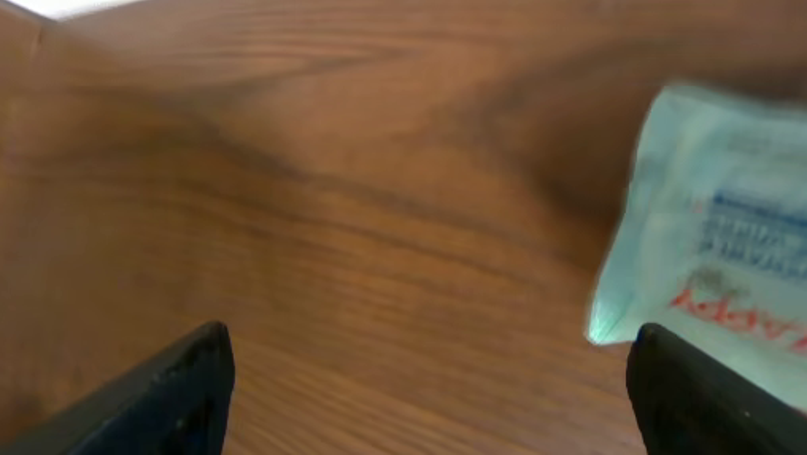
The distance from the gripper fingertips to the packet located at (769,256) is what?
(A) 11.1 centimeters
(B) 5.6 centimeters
A
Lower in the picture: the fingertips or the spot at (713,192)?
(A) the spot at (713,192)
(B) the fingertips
B
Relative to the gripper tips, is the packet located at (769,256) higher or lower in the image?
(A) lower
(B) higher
B
